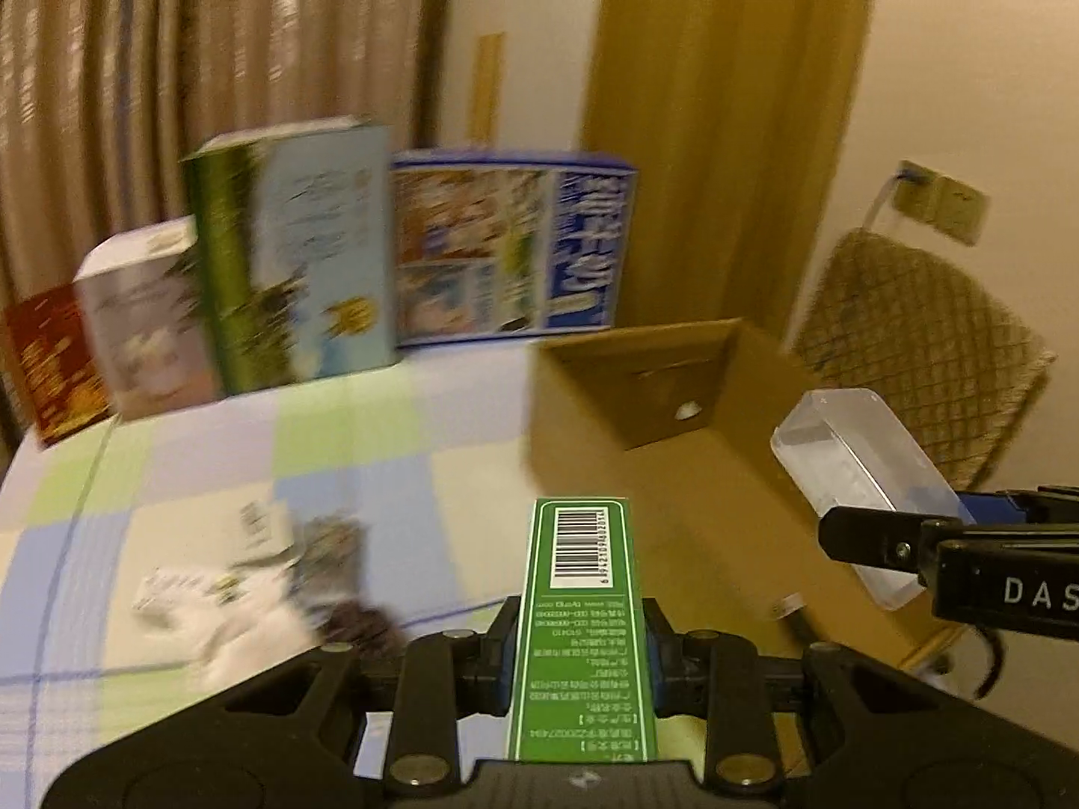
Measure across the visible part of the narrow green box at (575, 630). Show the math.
Real size: about 2.9 cm
Edges: (517, 630), (647, 630)
Size in the image = 647 - 517 = 130 px
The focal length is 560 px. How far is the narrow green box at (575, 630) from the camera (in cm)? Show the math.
Depth = focal length * real size / size in the image = 560 * 2.9 / 130 = 12.5 cm
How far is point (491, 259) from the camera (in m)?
0.59
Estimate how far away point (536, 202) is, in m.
0.56
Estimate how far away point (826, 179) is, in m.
0.83
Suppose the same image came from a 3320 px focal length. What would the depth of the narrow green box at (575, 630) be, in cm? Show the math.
Depth = focal length * real size / size in the image = 3320 * 2.9 / 130 = 74.1 cm
